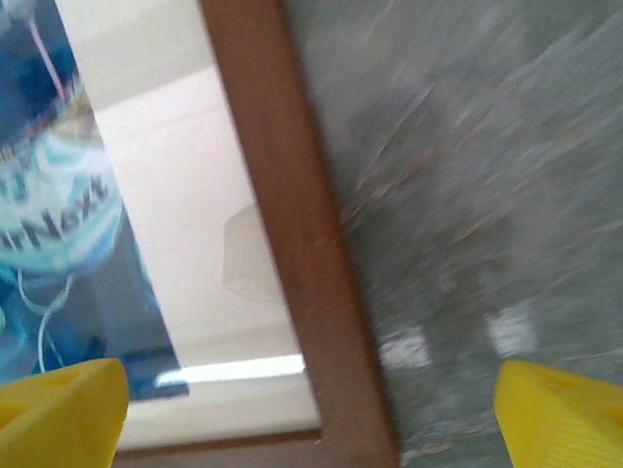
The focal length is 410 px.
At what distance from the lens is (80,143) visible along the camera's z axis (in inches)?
5.63

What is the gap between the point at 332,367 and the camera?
0.465ft

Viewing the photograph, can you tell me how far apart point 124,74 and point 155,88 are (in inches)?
0.48

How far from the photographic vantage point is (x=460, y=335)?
0.135m

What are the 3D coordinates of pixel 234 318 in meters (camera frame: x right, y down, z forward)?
(-0.028, 0.031, 0.148)

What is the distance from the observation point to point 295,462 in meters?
0.155

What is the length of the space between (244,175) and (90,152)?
0.190 feet

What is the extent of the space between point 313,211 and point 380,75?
0.046 meters

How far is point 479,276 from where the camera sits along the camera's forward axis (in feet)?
0.424

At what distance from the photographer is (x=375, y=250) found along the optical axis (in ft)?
0.438

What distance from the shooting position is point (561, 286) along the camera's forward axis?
12.5 centimetres

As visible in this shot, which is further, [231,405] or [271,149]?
[231,405]

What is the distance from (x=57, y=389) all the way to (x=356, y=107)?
4.06 inches

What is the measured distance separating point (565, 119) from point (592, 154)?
1.3 cm

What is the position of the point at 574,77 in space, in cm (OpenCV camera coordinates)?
(7.3, -4.3, 11.2)

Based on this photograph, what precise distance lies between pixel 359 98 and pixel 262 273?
0.066m

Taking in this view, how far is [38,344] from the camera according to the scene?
0.168m

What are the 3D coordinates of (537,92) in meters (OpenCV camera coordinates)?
(0.064, -0.040, 0.114)

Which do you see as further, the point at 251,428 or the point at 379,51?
the point at 251,428

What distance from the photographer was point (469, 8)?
0.369ft
